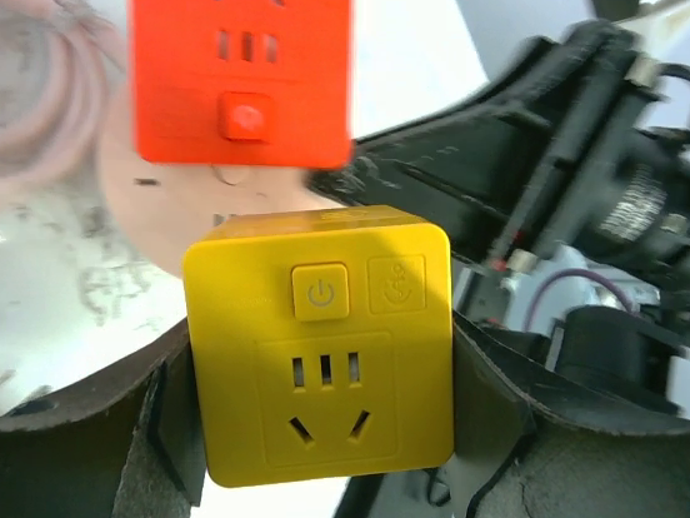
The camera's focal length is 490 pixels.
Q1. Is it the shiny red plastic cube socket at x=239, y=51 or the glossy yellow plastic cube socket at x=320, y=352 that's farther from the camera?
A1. the shiny red plastic cube socket

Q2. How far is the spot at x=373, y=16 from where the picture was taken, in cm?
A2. about 34.0 cm

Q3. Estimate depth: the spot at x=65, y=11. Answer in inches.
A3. about 7.5 in

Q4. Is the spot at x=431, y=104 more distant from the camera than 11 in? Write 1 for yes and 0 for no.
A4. 1

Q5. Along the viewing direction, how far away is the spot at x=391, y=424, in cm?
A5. about 11.0 cm

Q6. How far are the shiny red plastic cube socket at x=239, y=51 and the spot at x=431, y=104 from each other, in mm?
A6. about 297 mm

